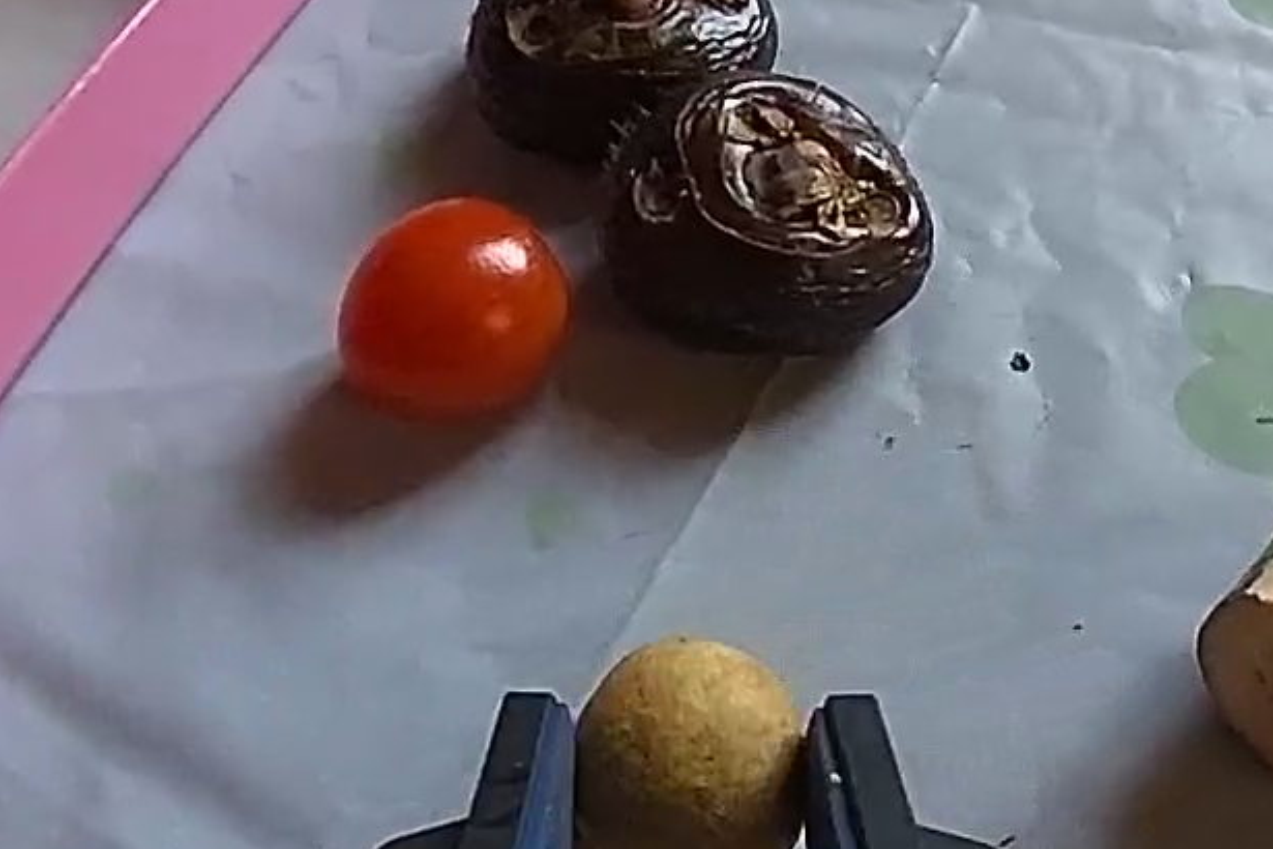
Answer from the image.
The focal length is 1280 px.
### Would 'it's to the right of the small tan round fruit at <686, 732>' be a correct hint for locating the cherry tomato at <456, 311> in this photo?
no

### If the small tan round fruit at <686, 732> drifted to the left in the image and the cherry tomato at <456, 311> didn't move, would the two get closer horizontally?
yes

